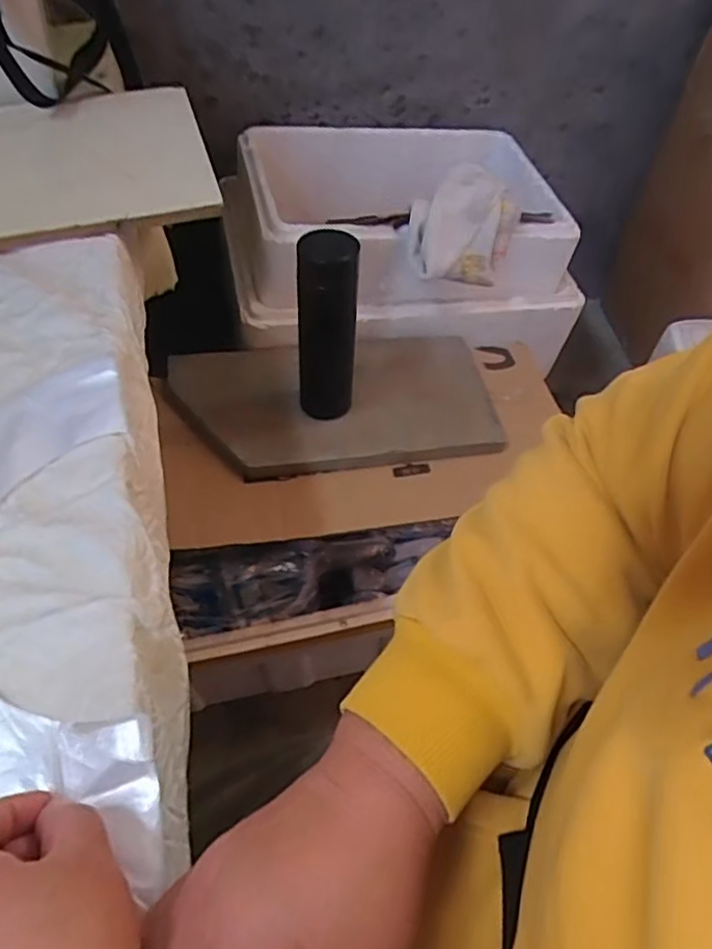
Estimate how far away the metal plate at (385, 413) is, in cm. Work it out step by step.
Opposite edges: (187, 420), (488, 391)
True size ~ 37.1 cm
Size in pixels = sqrt((488 - 187)**2 + (420 - 391)**2) = 302 px
Focal length ~ 650 px
Depth = focal length * true size / size in pixels = 650 * 37.1 / 302 = 79.9 cm
